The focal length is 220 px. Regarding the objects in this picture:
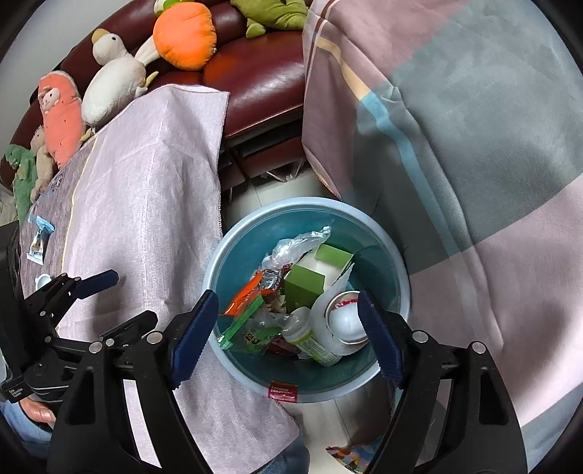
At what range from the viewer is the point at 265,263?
0.315 m

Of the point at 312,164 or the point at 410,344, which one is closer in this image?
the point at 410,344

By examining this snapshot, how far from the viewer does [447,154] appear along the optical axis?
9.8cm

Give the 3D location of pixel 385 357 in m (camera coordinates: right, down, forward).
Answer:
(0.038, 0.048, 0.072)

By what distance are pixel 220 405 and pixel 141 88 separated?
0.847 meters

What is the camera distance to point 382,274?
10.01 inches

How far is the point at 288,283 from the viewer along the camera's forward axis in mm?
292

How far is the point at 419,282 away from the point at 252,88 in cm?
50.7

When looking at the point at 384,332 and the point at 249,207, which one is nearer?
the point at 384,332

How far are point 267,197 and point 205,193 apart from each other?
44.3 cm

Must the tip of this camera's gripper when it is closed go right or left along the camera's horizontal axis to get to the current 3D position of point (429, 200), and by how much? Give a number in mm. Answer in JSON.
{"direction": "right", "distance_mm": 88}

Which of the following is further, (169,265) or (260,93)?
(260,93)

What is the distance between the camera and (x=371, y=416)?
45.4cm

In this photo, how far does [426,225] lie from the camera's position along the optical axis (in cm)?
13.5

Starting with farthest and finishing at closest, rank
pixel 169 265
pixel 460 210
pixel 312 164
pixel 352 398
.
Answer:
pixel 352 398, pixel 312 164, pixel 169 265, pixel 460 210

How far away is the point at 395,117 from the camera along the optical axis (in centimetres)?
13.6

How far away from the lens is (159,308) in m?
0.196

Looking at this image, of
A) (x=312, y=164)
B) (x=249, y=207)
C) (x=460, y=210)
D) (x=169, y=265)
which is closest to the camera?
(x=460, y=210)

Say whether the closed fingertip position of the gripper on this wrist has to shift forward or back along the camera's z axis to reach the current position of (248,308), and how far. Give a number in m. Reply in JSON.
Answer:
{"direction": "forward", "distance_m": 0.100}

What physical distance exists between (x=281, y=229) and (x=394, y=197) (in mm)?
160

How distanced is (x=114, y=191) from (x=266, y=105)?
36.8 cm

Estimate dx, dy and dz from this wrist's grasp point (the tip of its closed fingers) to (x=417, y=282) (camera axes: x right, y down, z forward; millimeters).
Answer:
(119, 7, 52)

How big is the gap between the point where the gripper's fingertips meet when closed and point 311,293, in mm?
155

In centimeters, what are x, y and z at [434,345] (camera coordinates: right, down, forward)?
(5.5, 4.1, 6.3)

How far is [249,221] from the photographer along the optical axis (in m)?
0.268

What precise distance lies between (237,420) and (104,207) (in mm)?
352

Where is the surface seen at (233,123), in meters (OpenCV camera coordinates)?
(-0.126, -0.257, 0.460)
